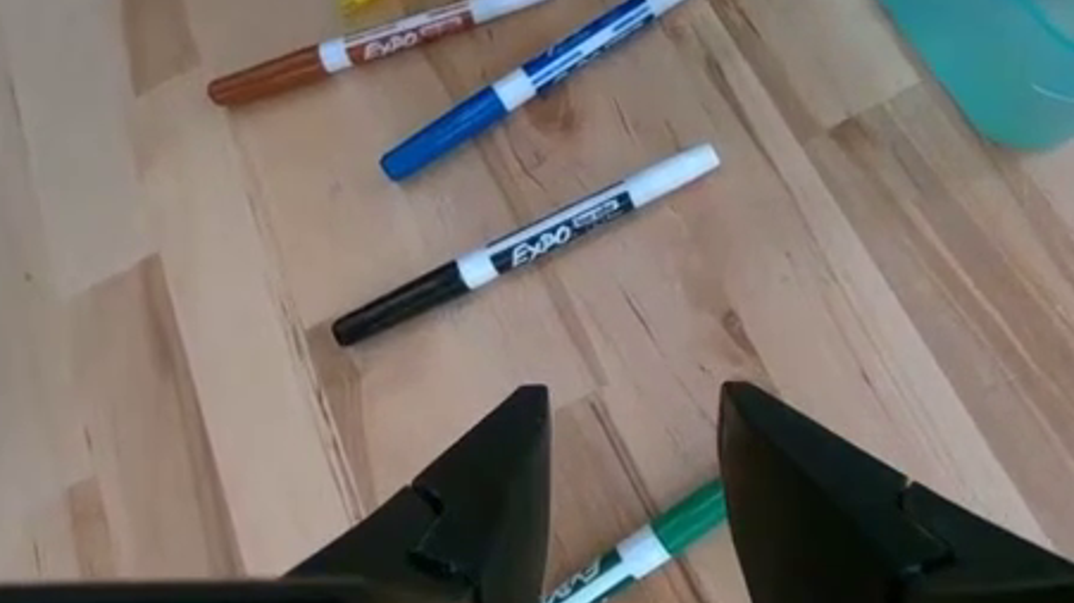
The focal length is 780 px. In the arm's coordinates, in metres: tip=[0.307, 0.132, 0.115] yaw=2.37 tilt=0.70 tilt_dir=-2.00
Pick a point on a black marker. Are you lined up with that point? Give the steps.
Black marker: at (520, 246)
Going straight down, the gripper lands at: (721, 466)
Offset right in the picture ~ -0.058 m
Offset up in the picture ~ 0.069 m
Picture right, in the arm's axes = (cos(yaw), sin(yaw)) = (cos(2.37), sin(2.37)) = (-0.717, 0.697)
Picture up, in the arm's axes = (-sin(yaw), cos(yaw)) = (-0.697, -0.717)
Move = offset right * picture right + offset up * picture up = -0.058 * (-0.717, 0.697) + 0.069 * (-0.697, -0.717) = (-0.007, -0.090) m
Target = tip + move = (0.307, 0.132) + (-0.007, -0.090) = (0.300, 0.042) m
Length of the move = sqrt((-0.007)**2 + (-0.090)**2) = 0.090 m
Lined up (within 0.02 m)? 0.090 >= 0.02, so no
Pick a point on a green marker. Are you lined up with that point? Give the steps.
Green marker: at (627, 558)
Going straight down, the gripper lands at: (721, 466)
Offset right in the picture ~ -0.026 m
Offset up in the picture ~ -0.025 m
Picture right, in the arm's axes = (cos(yaw), sin(yaw)) = (cos(2.37), sin(2.37)) = (-0.717, 0.697)
Picture up, in the arm's axes = (-sin(yaw), cos(yaw)) = (-0.697, -0.717)
Move = offset right * picture right + offset up * picture up = -0.026 * (-0.717, 0.697) + (-0.025) * (-0.697, -0.717) = (0.036, 0.000) m
Target = tip + move = (0.307, 0.132) + (0.036, 0.000) = (0.343, 0.132) m
Length of the move = sqrt(0.036**2 + 0.000**2) = 0.036 m
Lined up (within 0.02 m)? 0.036 >= 0.02, so no
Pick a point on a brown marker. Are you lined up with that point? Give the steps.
Brown marker: at (377, 39)
Going straight down, the gripper lands at: (721, 466)
Offset right in the picture ~ -0.114 m
Offset up in the picture ~ 0.151 m
Picture right, in the arm's axes = (cos(yaw), sin(yaw)) = (cos(2.37), sin(2.37)) = (-0.717, 0.697)
Picture up, in the arm's axes = (-sin(yaw), cos(yaw)) = (-0.697, -0.717)
Move = offset right * picture right + offset up * picture up = -0.114 * (-0.717, 0.697) + 0.151 * (-0.697, -0.717) = (-0.024, -0.188) m
Target = tip + move = (0.307, 0.132) + (-0.024, -0.188) = (0.283, -0.056) m
Length of the move = sqrt((-0.024)**2 + (-0.188)**2) = 0.190 m
Lined up (within 0.02 m)? 0.190 >= 0.02, so no
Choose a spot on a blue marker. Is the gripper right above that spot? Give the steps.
Blue marker: at (544, 70)
Going straight down, the gripper lands at: (721, 466)
Offset right in the picture ~ -0.051 m
Offset up in the picture ~ 0.130 m
Picture right, in the arm's axes = (cos(yaw), sin(yaw)) = (cos(2.37), sin(2.37)) = (-0.717, 0.697)
Picture up, in the arm's axes = (-sin(yaw), cos(yaw)) = (-0.697, -0.717)
Move = offset right * picture right + offset up * picture up = -0.051 * (-0.717, 0.697) + 0.130 * (-0.697, -0.717) = (-0.054, -0.129) m
Target = tip + move = (0.307, 0.132) + (-0.054, -0.129) = (0.253, 0.003) m
Length of the move = sqrt((-0.054)**2 + (-0.129)**2) = 0.140 m
Lined up (within 0.02 m)? 0.140 >= 0.02, so no
